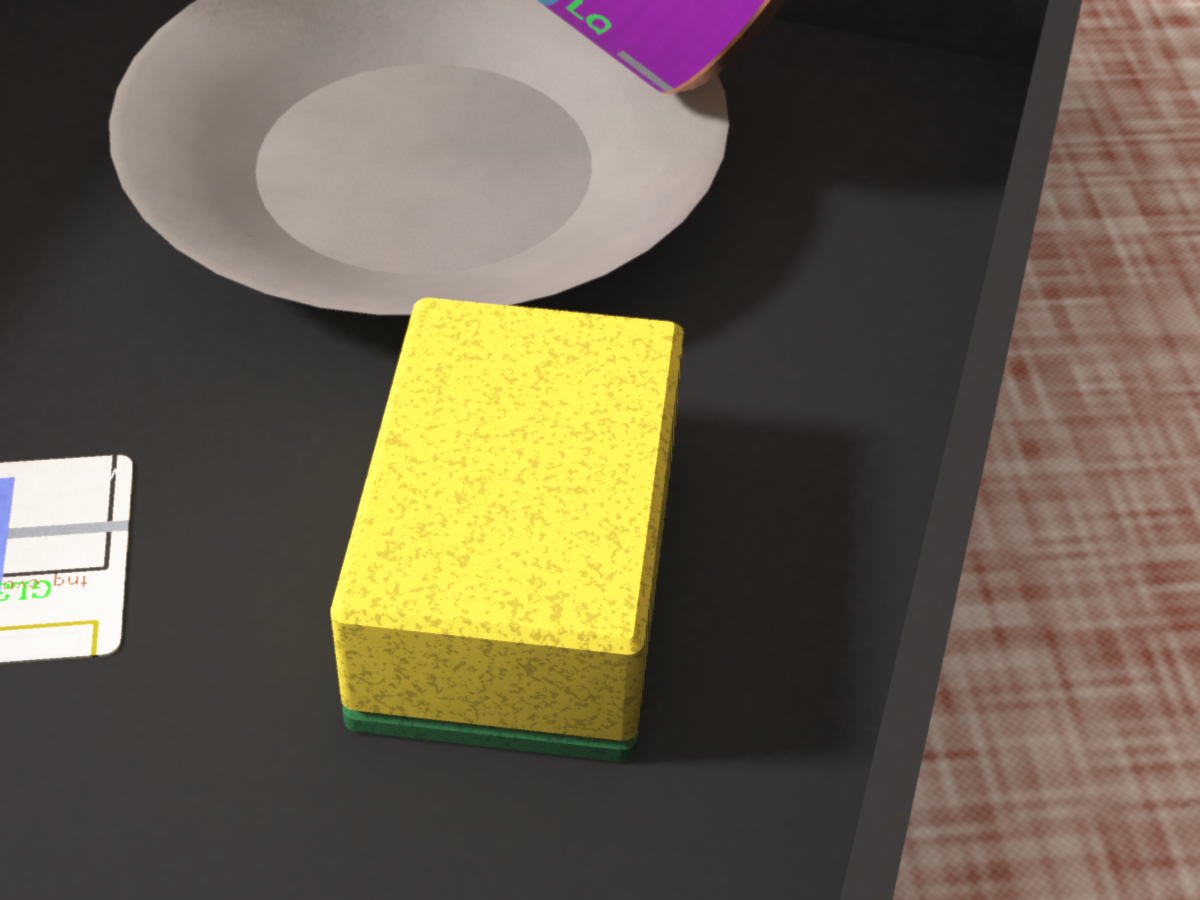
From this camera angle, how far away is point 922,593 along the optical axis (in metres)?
0.300

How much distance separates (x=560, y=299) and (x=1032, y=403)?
0.369 feet

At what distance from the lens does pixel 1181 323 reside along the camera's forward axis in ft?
1.497

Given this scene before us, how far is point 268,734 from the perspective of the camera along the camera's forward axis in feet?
1.197

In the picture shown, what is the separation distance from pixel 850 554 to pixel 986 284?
74mm

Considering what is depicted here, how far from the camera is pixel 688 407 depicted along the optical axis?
1.405 ft

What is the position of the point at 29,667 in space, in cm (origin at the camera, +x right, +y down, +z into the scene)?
(-11.2, 4.3, 37.4)

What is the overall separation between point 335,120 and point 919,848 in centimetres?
24.5

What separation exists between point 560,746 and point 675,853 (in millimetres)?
30

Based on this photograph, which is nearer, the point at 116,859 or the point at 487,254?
the point at 116,859

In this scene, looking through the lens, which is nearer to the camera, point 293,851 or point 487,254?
point 293,851

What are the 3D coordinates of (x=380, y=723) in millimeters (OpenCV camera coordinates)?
(-42, 52, 362)

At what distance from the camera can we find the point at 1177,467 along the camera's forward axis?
424 mm

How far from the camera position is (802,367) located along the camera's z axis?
0.438 meters

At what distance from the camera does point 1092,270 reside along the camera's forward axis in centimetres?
46.9

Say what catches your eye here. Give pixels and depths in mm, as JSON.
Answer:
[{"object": "plate", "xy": [404, 149], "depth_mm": 483}]

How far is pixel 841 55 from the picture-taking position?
0.523 m

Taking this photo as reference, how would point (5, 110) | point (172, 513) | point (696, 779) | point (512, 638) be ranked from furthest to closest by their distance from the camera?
point (5, 110) > point (172, 513) > point (696, 779) > point (512, 638)
